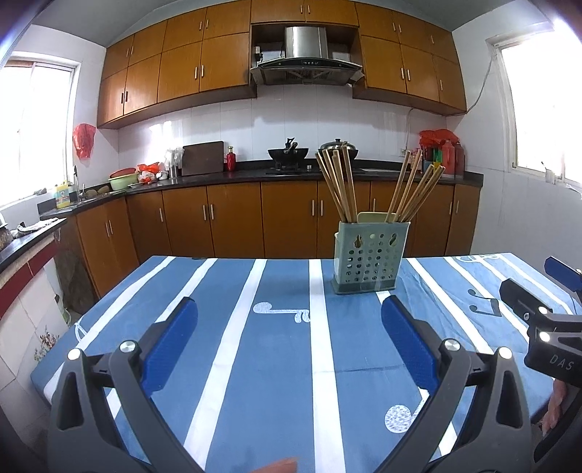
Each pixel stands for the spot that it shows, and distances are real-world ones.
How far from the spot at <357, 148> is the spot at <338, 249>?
That's roughly 1.83 m.

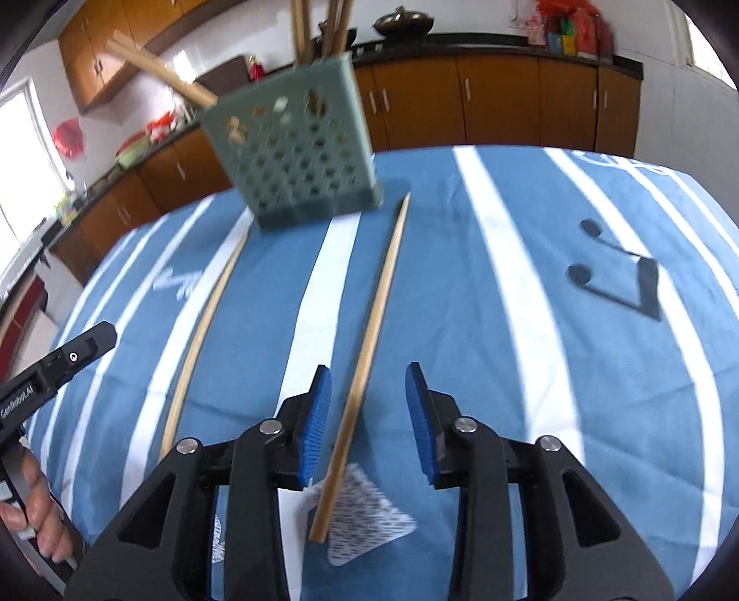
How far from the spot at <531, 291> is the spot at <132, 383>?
That's roughly 0.33 m.

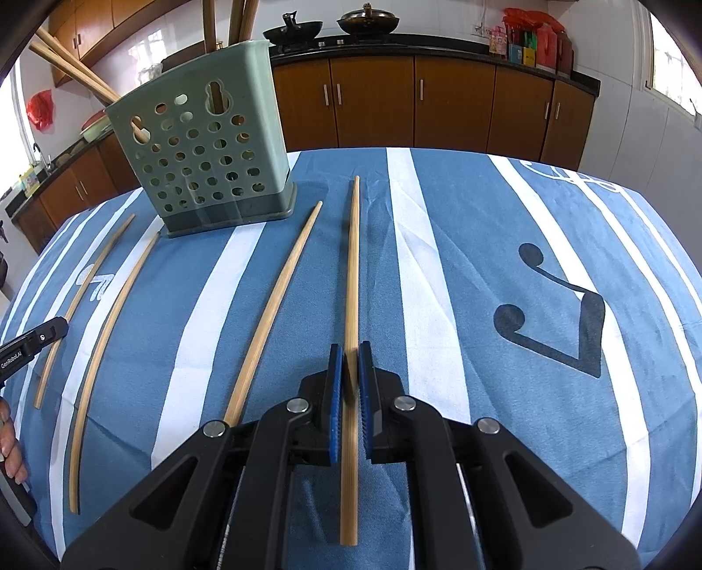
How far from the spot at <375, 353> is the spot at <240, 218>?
That's roughly 0.16 m.

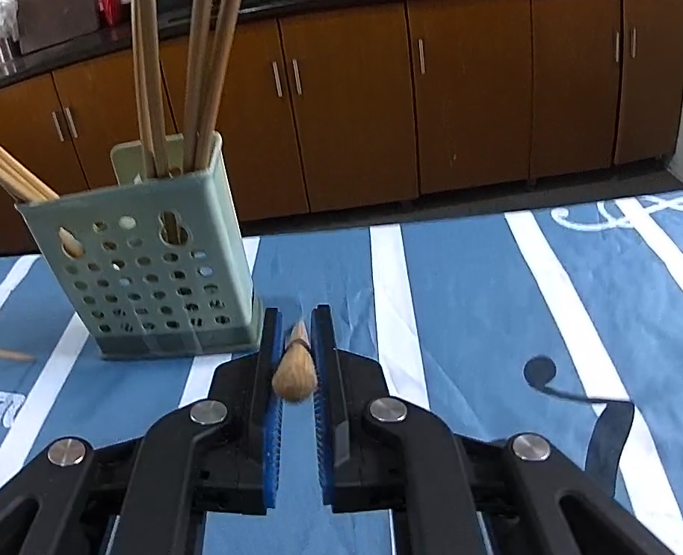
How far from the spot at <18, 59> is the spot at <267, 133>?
That's roughly 1.22 m.

